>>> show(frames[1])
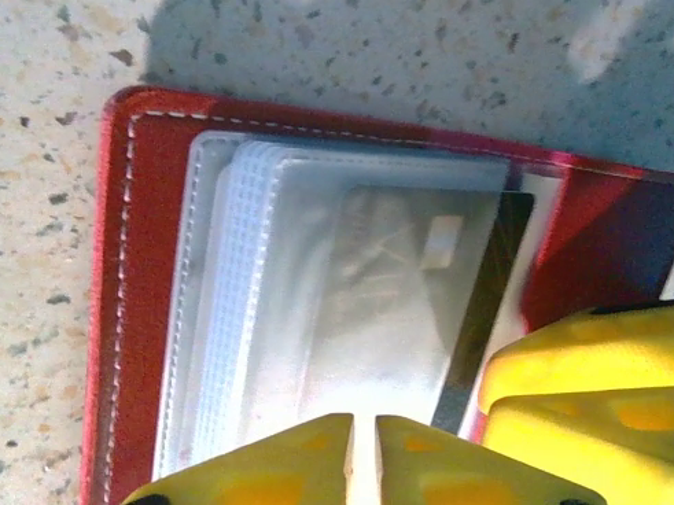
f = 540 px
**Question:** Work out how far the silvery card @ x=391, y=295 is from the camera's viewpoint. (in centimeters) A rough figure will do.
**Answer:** ~10 centimetres

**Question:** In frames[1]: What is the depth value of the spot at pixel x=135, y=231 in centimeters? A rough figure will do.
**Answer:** ~8 centimetres

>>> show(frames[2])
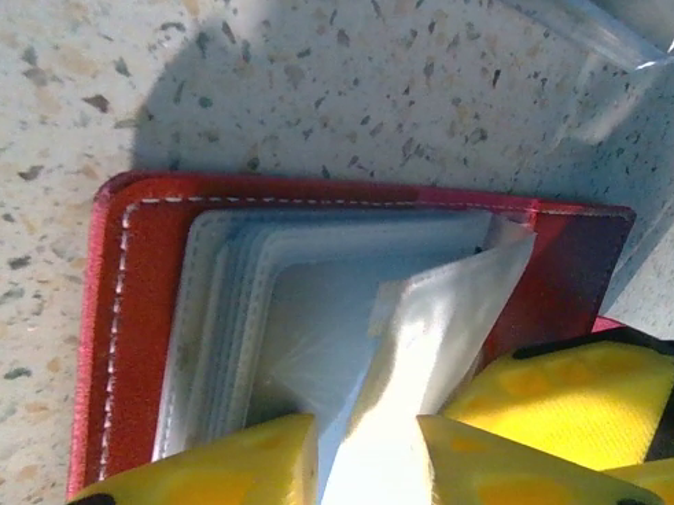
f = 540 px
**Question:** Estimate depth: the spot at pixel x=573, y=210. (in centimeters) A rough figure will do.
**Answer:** ~14 centimetres

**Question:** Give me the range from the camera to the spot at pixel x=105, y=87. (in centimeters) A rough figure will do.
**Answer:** ~6 centimetres

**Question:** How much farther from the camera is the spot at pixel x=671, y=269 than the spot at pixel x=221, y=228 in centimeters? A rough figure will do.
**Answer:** ~16 centimetres

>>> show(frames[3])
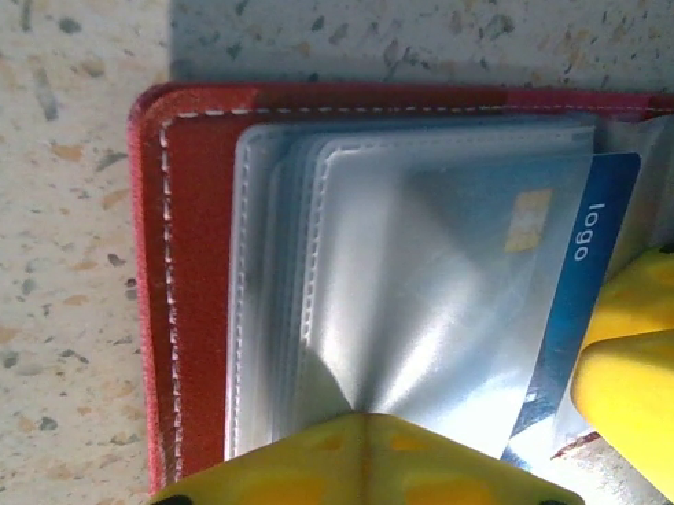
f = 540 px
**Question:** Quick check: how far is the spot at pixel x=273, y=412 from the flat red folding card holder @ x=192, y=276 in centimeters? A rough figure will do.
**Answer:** ~3 centimetres

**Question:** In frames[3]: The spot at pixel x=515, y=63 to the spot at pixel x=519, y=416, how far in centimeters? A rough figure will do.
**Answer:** ~8 centimetres

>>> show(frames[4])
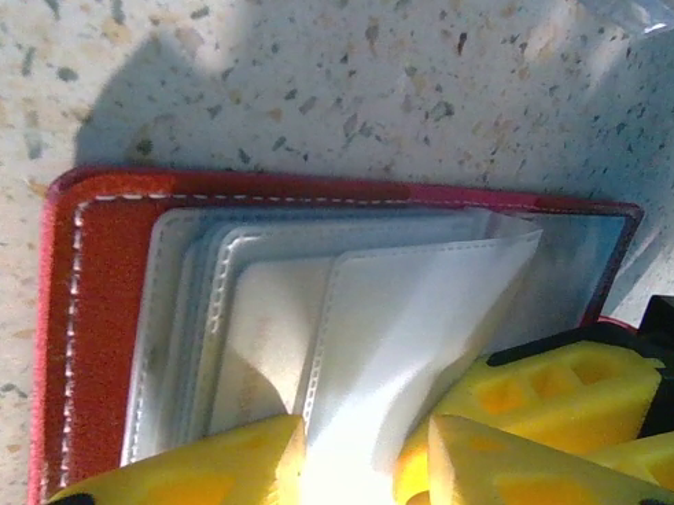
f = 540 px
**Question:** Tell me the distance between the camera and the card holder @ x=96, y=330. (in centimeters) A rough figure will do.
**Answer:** ~7 centimetres

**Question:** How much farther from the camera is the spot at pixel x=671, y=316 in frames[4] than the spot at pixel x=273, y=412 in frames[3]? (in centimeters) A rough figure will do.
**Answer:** 6 centimetres

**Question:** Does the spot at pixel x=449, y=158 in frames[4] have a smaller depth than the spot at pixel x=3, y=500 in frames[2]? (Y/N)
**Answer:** N

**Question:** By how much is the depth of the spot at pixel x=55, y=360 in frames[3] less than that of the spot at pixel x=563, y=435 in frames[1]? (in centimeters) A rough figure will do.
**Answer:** 2 centimetres

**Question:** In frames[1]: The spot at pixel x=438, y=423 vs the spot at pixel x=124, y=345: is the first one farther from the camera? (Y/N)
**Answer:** Y

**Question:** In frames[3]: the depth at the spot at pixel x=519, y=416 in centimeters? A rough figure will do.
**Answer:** ~12 centimetres

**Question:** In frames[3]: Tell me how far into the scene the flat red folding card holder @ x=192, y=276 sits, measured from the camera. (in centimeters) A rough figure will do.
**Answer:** ~7 centimetres

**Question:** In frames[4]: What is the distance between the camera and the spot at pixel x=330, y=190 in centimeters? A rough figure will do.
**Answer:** ~8 centimetres

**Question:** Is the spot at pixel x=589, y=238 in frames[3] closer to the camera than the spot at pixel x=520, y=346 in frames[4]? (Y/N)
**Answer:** Y

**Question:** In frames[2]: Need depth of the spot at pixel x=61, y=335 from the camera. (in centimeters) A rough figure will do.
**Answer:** ~7 centimetres

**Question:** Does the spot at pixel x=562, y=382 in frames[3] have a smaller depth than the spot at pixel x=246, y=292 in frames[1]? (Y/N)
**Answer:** N

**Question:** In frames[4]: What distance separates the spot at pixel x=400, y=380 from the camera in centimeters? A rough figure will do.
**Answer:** ~11 centimetres

